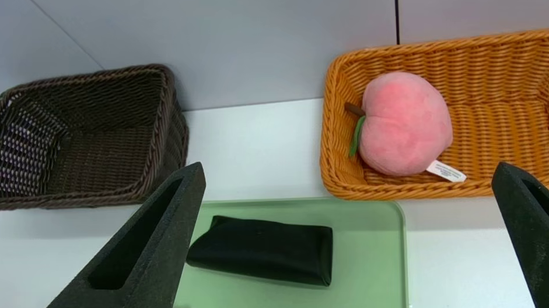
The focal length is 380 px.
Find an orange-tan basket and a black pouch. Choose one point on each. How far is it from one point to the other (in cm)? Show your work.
Orange-tan basket: pixel (525, 84), depth ≈ 45.9 cm
Black pouch: pixel (261, 248), depth ≈ 43.7 cm
Gap in the image plane ≈ 37.5 cm
Depth gap = 45.9 − 43.7 = 2.2 cm
Total distance = √(gap in the image plane² + depth gap²) = √(37.5² + 2.2²) = 37.6 cm
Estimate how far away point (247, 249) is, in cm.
44.0
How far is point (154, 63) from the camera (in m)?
0.51
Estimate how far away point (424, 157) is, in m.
0.42
